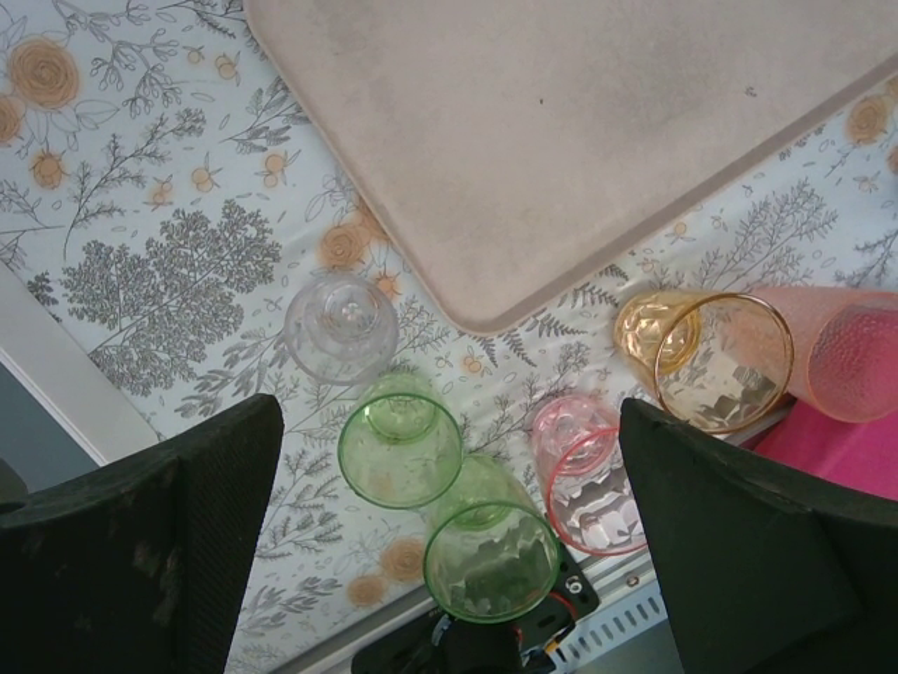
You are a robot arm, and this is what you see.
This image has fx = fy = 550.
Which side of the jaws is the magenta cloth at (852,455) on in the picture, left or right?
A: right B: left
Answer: A
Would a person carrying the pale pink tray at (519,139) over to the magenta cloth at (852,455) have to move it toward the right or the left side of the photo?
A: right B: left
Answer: A
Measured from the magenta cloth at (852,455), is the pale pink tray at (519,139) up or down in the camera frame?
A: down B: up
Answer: B
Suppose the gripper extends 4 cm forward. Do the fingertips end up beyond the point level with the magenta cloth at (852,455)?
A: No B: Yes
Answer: A
